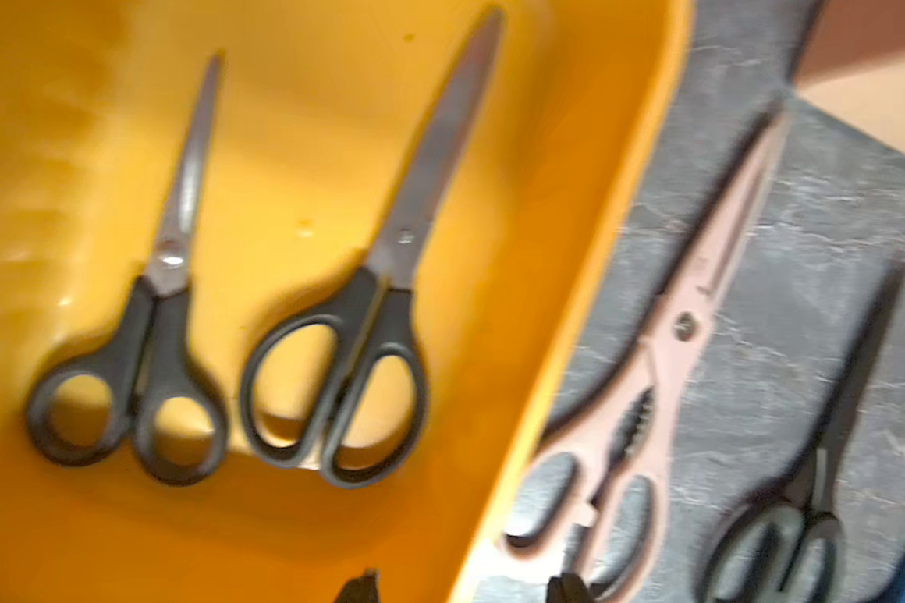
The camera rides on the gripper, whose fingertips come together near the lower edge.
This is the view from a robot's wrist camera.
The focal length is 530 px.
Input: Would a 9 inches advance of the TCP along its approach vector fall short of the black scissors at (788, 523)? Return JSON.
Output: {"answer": false}
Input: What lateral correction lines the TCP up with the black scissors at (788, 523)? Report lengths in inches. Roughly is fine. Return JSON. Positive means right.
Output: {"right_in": 6}
